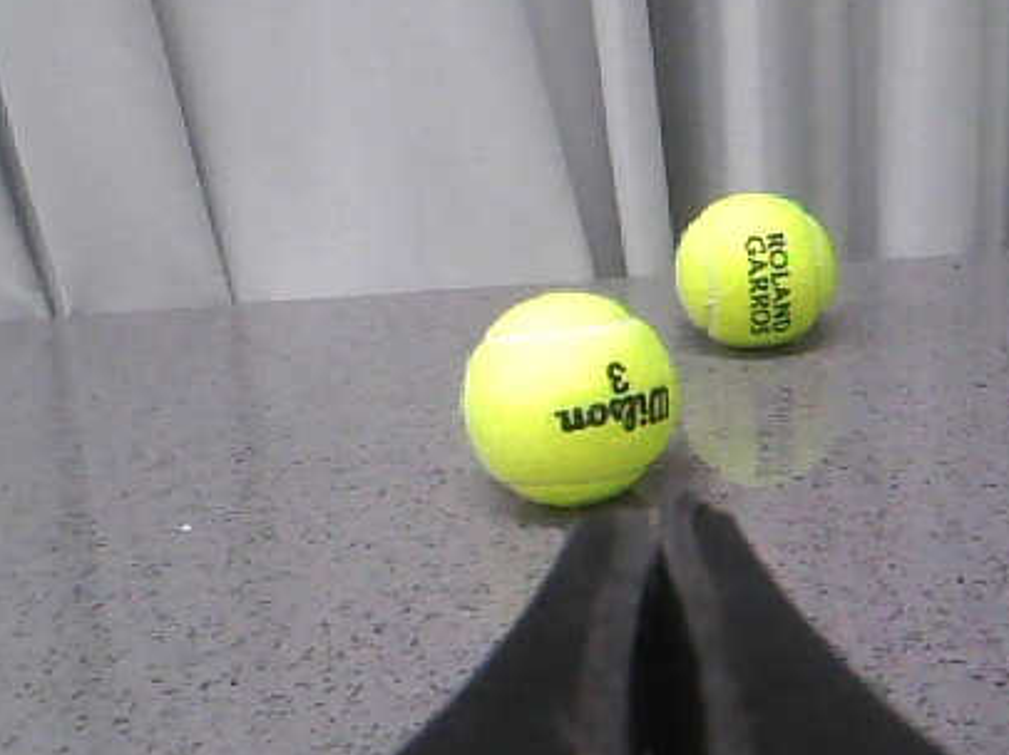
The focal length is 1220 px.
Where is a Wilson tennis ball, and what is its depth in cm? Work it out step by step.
Location: (567, 388)
Opposite edges: (506, 483), (631, 313)
Size in the image = sqrt((631 - 506)^2 + (483 - 313)^2) = 211 px
Actual size: about 6.5 cm
Distance = focal length * actual size / size in the image = 1220 * 6.5 / 211 = 37.6 cm
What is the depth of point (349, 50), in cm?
62.9
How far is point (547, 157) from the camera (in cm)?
65.3
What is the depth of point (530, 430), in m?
0.362
